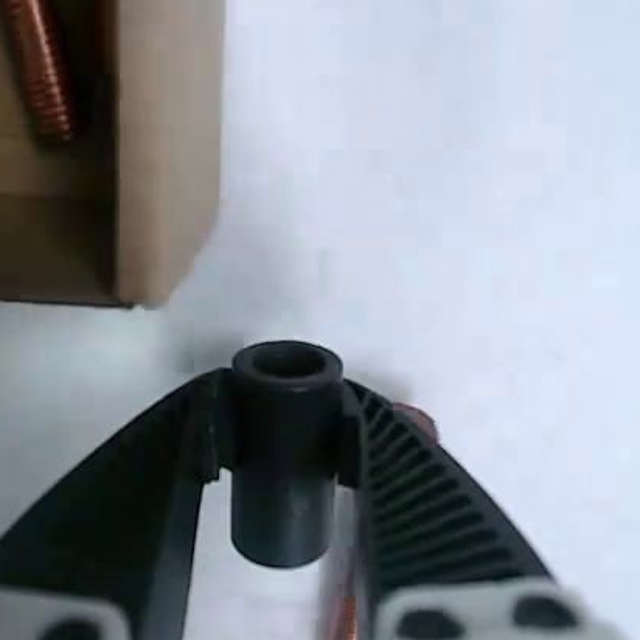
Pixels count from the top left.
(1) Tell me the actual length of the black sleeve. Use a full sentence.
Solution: The physical length of the black sleeve comes to roughly 0.042 meters.
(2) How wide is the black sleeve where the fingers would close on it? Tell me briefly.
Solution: The width of the black sleeve is 0.021 meters.
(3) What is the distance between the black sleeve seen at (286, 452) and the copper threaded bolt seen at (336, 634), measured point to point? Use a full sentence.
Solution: Measured point to point, the black sleeve and the copper threaded bolt are 0.071 meters apart.
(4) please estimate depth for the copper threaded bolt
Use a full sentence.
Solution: As far as I can tell, the copper threaded bolt is 0.167 meters from the camera.
